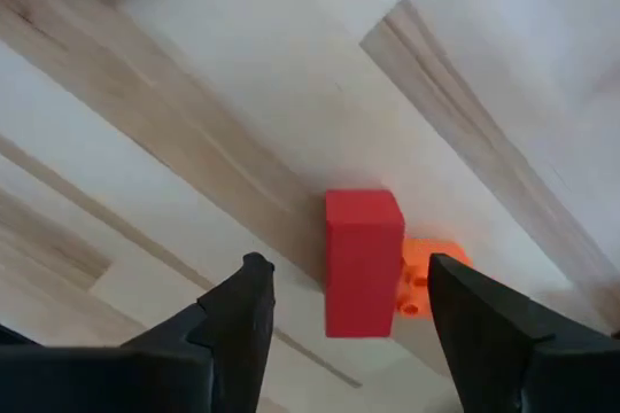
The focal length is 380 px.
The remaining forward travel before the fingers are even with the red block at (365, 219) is 3.4 cm.
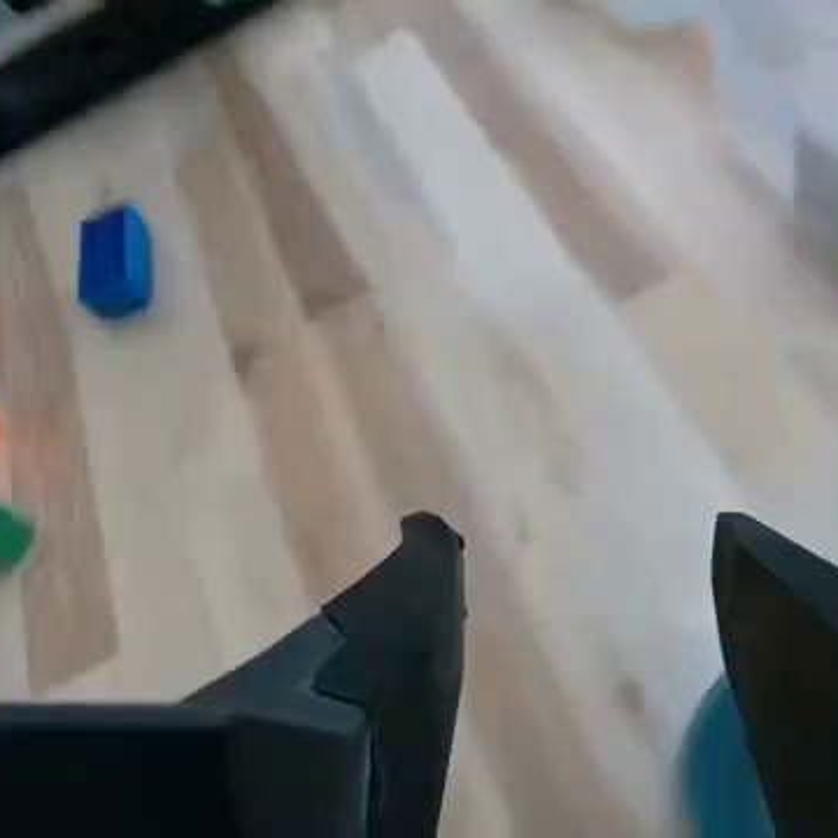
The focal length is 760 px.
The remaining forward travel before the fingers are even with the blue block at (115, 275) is 31.8 cm.
